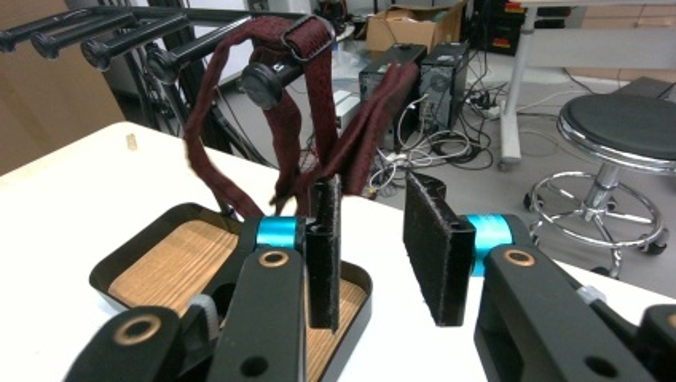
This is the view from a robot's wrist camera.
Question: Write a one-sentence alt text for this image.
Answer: A black gripper with teal bands reaches over a white table toward a dark red strap hanging on a black rack, with a wood-patterned tray below and a stool and computers behind.

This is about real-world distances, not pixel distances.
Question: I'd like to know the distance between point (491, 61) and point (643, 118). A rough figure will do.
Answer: About 6 ft

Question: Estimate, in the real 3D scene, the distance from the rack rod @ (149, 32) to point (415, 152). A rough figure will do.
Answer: About 5 ft

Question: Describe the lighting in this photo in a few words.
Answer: Bright, with a washed-out white tabletop

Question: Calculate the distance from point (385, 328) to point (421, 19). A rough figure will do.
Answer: About 8 ft

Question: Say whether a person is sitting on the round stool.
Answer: No, the stool is empty.

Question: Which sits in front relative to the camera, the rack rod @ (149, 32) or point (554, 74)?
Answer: The rack rod @ (149, 32)

